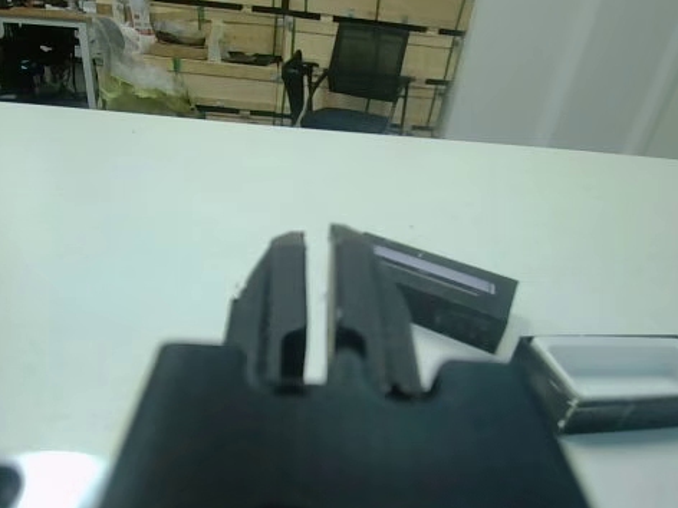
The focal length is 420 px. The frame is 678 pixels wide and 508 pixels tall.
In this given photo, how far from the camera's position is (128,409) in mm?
196

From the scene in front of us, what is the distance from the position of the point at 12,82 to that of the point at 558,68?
408.9 cm

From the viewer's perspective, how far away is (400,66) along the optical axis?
2.60 m

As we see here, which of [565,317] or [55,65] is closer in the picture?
[565,317]

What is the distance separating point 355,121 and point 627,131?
1.68 m

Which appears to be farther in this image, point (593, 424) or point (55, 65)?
point (55, 65)

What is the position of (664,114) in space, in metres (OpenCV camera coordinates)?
(1.902, -0.819, 2.590)

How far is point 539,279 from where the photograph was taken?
351mm

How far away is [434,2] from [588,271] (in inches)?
112.57

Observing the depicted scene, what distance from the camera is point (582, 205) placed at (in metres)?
0.51

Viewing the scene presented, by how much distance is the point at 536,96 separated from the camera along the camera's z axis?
2726mm

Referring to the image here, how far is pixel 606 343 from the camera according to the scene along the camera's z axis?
0.805 feet

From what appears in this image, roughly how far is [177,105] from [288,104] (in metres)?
0.72

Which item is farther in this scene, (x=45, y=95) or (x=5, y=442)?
(x=45, y=95)

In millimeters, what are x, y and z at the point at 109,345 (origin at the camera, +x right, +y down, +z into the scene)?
(-129, 52, 231)

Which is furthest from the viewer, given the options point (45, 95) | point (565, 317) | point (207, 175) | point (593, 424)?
point (45, 95)

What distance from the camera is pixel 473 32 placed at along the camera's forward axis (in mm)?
2645

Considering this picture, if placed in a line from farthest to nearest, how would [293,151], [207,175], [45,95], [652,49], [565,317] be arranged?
[45,95], [652,49], [293,151], [207,175], [565,317]

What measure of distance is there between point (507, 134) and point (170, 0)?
2.33m

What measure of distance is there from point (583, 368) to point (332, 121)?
7.840ft

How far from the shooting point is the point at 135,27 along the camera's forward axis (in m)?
2.56

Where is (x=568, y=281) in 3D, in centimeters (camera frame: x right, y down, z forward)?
(18.6, 2.3, 35.4)

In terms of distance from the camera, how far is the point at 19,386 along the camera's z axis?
199 millimetres
